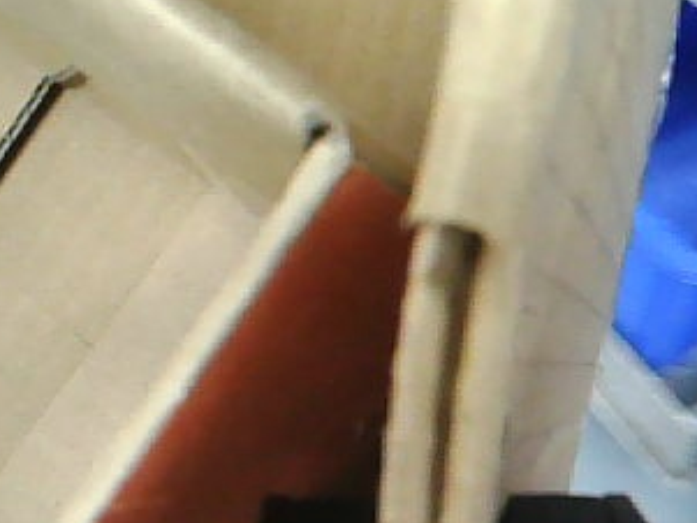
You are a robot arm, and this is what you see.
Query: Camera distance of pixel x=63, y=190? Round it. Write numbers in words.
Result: twelve inches
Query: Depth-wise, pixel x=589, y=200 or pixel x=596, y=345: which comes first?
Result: pixel x=589, y=200
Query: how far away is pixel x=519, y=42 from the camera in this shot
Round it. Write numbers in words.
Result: three inches
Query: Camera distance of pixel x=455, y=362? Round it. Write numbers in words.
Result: three inches
